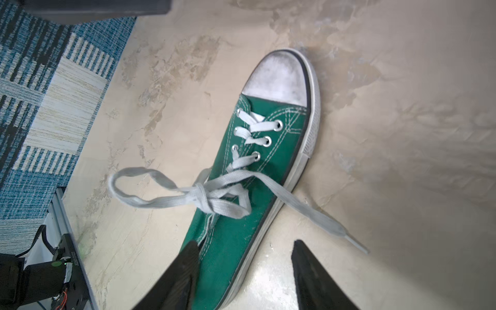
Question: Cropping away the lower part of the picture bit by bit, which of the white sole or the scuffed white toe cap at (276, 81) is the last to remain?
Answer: the scuffed white toe cap

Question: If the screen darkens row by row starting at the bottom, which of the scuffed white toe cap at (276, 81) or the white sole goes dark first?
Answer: the white sole

